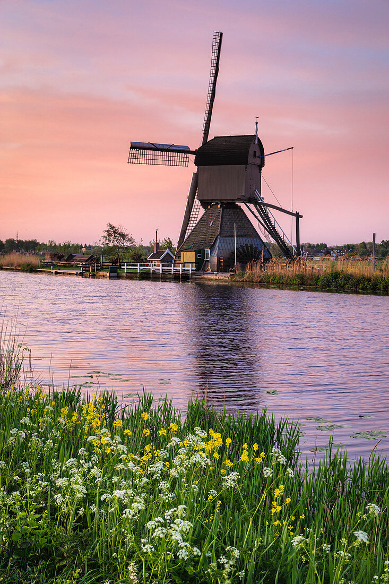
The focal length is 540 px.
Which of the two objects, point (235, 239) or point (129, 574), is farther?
point (235, 239)

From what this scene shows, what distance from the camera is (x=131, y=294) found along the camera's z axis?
30625mm

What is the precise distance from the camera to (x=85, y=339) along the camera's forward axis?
1405 cm

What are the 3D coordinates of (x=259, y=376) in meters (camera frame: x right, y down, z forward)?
(1.17, 1.52, 9.80)

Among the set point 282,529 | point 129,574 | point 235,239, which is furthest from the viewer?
point 235,239

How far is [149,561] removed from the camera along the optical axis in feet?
9.19

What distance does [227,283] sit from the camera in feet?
128

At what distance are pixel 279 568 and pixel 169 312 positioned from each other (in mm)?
18138

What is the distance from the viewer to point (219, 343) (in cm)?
1367

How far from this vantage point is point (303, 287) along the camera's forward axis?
34656 mm

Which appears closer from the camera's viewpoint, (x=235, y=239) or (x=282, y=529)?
(x=282, y=529)

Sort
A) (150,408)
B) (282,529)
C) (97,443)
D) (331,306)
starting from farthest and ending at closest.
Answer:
(331,306), (150,408), (97,443), (282,529)

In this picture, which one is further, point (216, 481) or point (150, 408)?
point (150, 408)

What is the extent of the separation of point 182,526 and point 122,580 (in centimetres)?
52

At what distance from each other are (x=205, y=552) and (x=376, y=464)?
6.50ft

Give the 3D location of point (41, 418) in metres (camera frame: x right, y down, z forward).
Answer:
(-1.46, 1.20, 5.20)

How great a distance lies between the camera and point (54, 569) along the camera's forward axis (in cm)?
310

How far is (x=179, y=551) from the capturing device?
103 inches

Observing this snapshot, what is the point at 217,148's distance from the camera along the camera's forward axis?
4406 cm

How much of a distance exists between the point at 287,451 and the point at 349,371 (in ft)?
18.9

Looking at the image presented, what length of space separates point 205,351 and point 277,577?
9.57m

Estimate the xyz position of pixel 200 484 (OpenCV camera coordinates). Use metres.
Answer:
(0.04, 1.33, 3.76)

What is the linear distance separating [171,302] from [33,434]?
2034cm
